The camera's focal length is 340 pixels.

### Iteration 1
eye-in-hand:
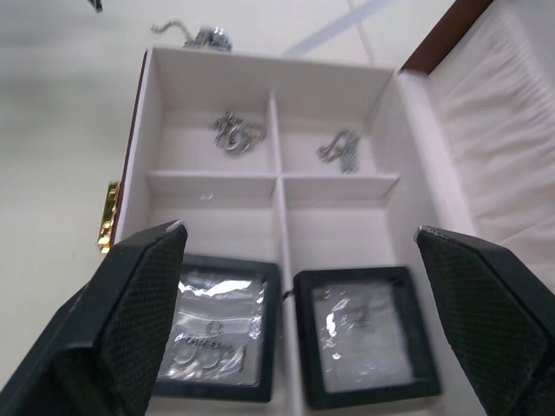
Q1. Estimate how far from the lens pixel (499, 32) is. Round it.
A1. approximately 18 centimeters


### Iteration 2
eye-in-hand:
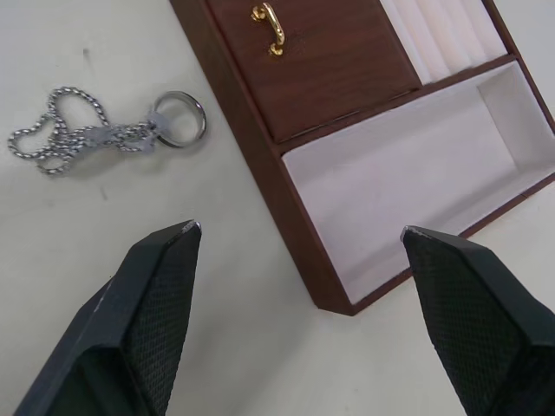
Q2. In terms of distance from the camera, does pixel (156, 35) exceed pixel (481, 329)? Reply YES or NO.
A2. YES


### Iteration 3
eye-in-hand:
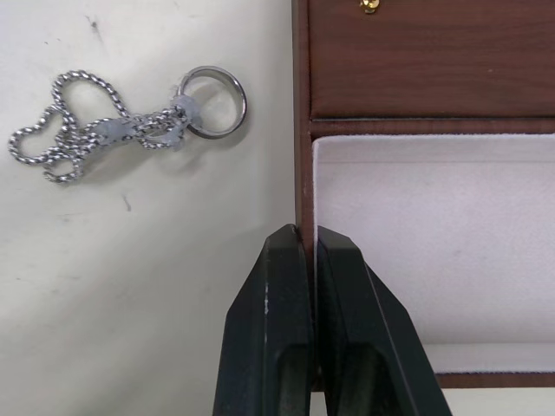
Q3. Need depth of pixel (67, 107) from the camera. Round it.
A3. approximately 9 centimeters

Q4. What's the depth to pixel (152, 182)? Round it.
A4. approximately 10 centimeters

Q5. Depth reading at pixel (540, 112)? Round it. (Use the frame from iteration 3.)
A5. approximately 9 centimeters

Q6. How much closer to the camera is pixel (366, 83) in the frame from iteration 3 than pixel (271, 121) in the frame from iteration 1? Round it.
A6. 14 centimeters

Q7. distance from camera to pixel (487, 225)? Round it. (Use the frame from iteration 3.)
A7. approximately 11 centimeters

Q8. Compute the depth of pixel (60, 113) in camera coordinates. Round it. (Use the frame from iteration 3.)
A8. approximately 9 centimeters

